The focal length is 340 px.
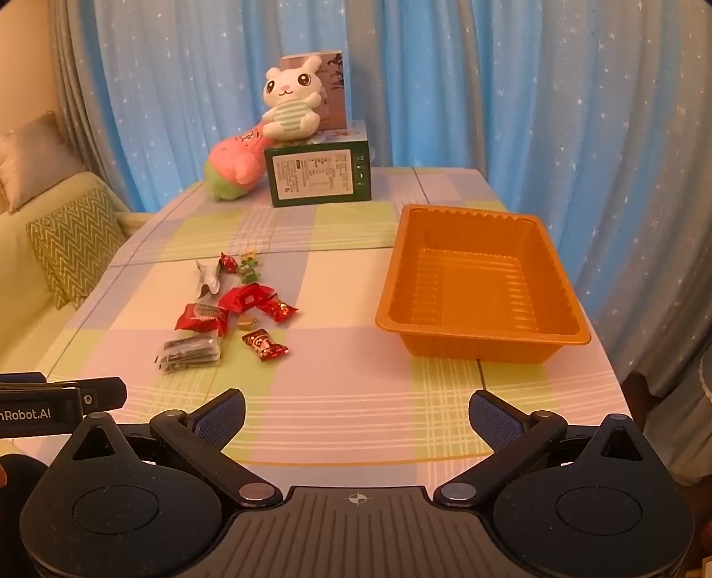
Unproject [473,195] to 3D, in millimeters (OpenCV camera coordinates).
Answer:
(251, -202, 694)

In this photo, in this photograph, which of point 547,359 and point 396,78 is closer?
point 547,359

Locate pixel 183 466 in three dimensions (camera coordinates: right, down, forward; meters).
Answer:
(-0.039, 0.039, 0.063)

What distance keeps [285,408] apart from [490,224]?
1.267 ft

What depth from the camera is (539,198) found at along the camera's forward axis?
86.8 cm

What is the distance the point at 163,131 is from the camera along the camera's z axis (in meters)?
1.108

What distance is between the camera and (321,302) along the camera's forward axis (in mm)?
448

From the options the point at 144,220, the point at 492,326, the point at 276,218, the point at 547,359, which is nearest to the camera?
the point at 547,359

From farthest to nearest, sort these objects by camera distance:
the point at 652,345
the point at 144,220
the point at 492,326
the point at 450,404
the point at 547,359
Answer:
the point at 144,220, the point at 652,345, the point at 492,326, the point at 547,359, the point at 450,404

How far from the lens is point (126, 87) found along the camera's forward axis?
39.15 inches

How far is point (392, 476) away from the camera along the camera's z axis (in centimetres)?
26.1

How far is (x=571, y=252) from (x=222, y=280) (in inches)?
38.97

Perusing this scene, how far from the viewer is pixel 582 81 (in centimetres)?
60.5

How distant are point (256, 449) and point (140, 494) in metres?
0.272

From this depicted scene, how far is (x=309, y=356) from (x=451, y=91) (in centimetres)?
78.7

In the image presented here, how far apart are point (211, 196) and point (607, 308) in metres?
1.308

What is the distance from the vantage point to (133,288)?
0.506 meters

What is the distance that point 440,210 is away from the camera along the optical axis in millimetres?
499

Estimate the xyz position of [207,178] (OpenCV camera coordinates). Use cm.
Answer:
(-34.5, -26.2, 72.8)

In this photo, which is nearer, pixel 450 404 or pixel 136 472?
pixel 136 472

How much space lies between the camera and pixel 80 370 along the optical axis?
363 mm

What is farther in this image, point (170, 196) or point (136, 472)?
point (170, 196)

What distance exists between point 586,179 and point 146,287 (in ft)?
3.519
